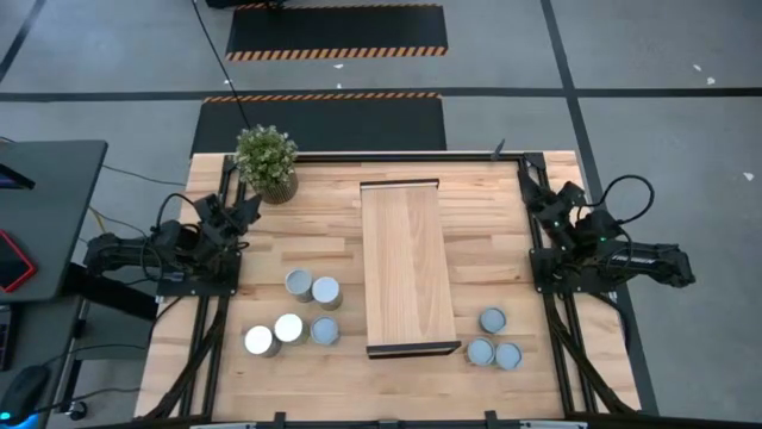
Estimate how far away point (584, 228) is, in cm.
78.5
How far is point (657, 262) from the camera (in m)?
0.85
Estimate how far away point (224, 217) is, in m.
0.78
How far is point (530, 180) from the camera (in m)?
0.82
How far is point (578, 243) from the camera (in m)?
0.82
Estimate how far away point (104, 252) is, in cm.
85.2
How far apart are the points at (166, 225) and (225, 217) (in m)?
0.12
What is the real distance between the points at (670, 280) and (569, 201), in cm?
34.0
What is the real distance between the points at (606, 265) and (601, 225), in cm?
20.8
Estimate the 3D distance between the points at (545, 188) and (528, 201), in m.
0.04
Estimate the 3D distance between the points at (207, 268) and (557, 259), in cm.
84.2
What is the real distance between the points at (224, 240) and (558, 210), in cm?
65.6
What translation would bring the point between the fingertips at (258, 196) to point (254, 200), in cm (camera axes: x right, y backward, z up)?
-0.7, 0.8, -1.0
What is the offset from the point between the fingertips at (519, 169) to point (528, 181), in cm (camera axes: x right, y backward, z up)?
1.4, 1.1, -2.7
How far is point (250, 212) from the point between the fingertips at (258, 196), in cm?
3.9
